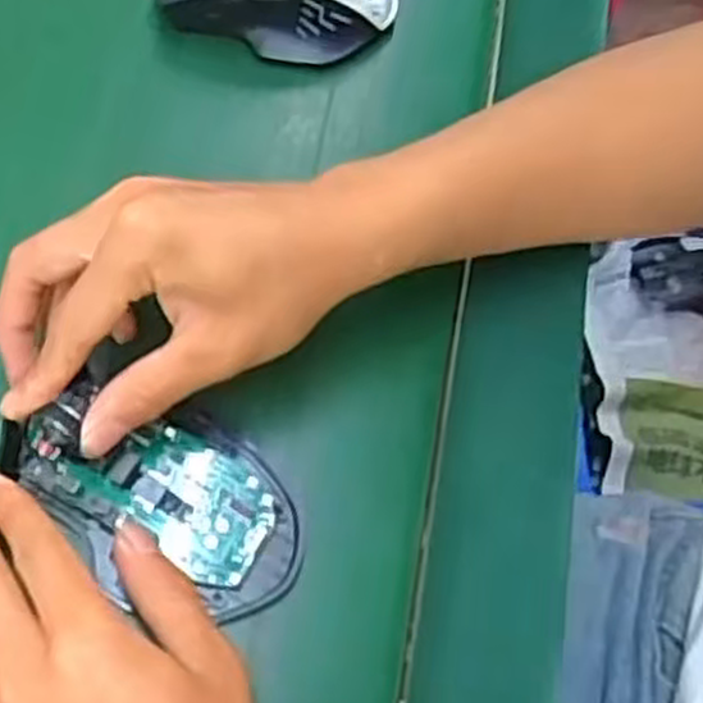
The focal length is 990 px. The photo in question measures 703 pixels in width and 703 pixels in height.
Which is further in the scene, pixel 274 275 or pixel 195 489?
pixel 195 489

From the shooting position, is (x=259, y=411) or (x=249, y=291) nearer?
(x=249, y=291)

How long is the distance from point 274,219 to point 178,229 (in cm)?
3.4

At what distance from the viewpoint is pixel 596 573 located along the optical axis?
55.1cm

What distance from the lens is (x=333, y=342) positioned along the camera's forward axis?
1.347 feet

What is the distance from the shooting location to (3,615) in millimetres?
312

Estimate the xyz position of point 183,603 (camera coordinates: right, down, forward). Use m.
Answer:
(-0.056, 0.081, 0.326)

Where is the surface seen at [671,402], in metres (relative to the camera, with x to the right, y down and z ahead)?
(0.244, 0.036, 0.841)

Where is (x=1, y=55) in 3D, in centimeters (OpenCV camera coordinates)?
(-45.9, -38.9, 122.0)

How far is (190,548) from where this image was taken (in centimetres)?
36.2

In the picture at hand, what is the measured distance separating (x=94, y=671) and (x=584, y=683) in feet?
1.038

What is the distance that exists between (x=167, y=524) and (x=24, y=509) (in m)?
0.054

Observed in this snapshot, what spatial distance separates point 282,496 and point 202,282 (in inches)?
3.69

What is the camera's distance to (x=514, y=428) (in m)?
0.423

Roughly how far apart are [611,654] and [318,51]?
12.70 inches

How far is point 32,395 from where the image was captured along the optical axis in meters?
0.346

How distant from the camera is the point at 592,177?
0.403m

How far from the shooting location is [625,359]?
843 millimetres

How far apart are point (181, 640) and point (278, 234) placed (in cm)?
13.5

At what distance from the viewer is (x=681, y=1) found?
4.890 feet
